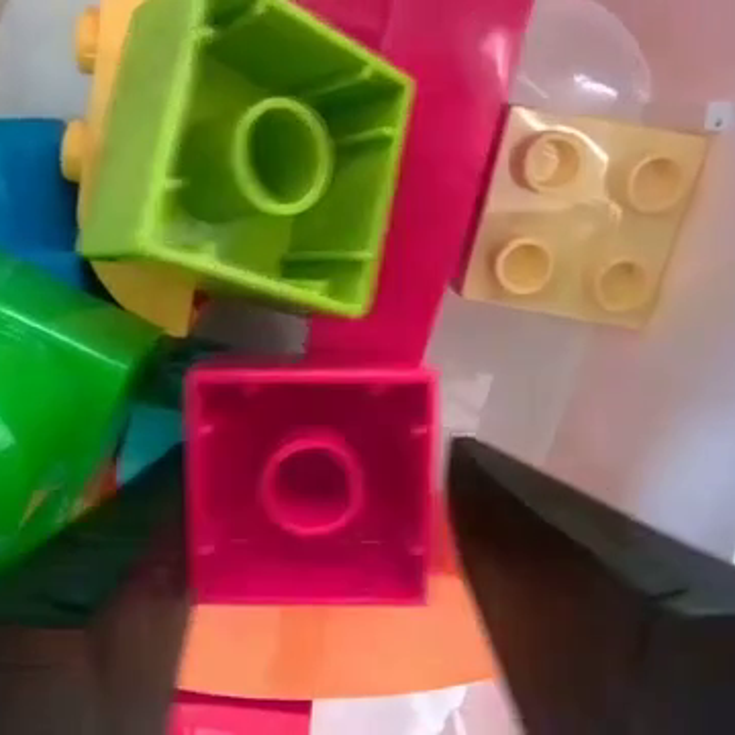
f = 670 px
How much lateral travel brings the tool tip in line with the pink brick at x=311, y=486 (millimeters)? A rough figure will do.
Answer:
Left by 6 mm
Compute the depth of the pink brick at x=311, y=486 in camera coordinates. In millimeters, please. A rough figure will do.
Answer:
92 mm
